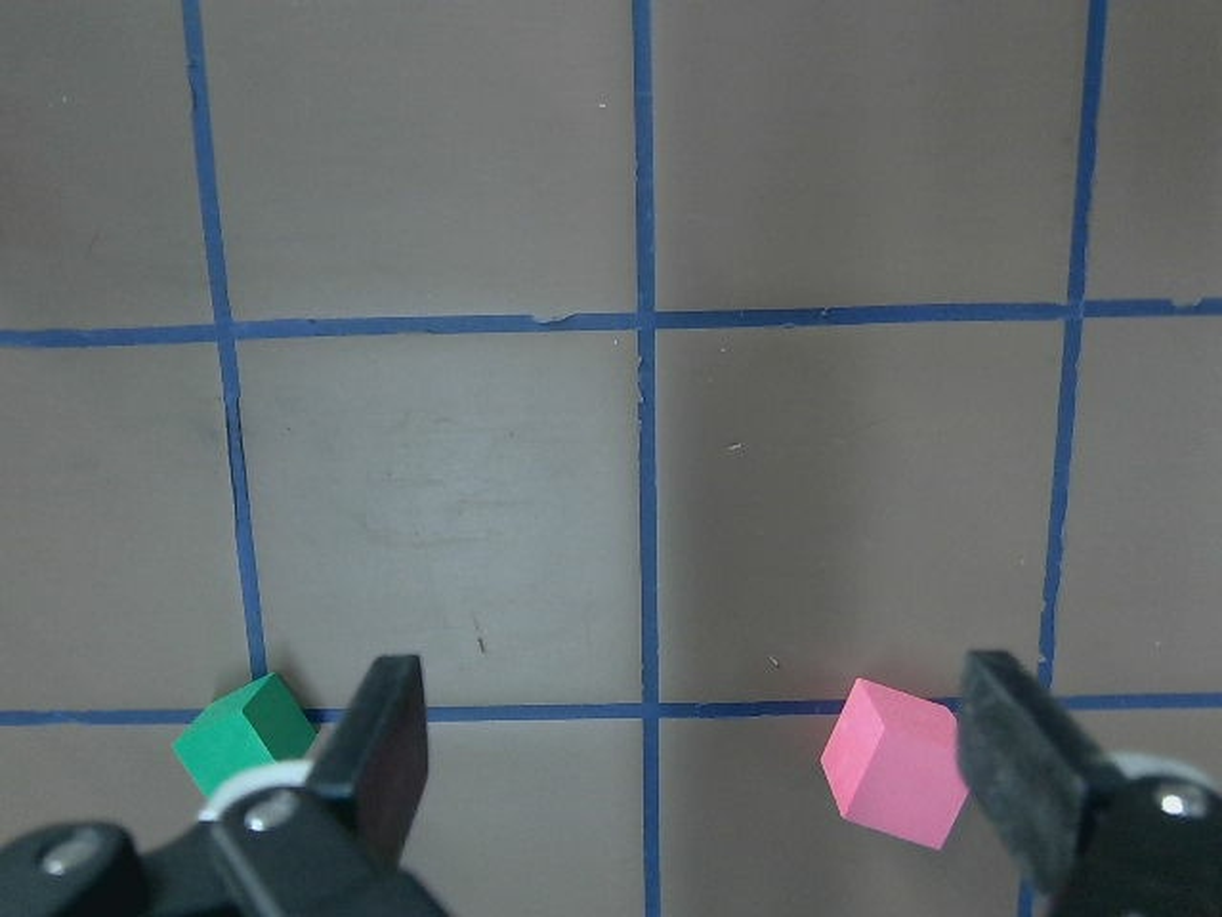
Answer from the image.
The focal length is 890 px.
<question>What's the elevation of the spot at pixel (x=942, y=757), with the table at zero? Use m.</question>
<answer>0.063 meters</answer>
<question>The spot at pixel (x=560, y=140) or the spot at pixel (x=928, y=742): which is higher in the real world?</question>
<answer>The spot at pixel (x=928, y=742)</answer>
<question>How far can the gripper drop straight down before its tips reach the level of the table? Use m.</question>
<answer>0.356 meters</answer>
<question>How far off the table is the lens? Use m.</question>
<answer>0.504 meters</answer>
